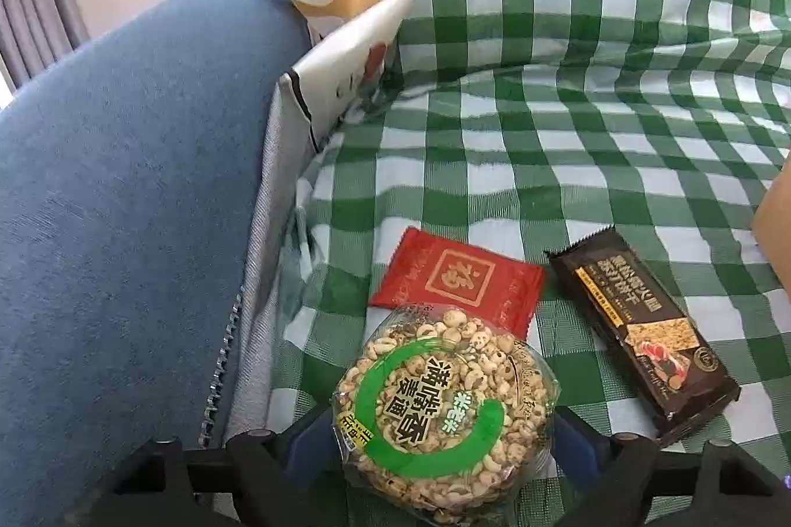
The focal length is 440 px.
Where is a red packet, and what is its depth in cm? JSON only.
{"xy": [457, 281], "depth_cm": 21.7}
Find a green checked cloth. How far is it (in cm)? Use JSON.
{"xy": [574, 123], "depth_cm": 32.8}
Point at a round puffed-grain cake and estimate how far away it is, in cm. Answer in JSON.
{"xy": [446, 415], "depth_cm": 13.9}
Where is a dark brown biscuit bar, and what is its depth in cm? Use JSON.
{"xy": [644, 328], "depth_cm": 18.9}
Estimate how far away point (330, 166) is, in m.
0.282
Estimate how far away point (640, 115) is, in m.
0.334
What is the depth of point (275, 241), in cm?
22.5
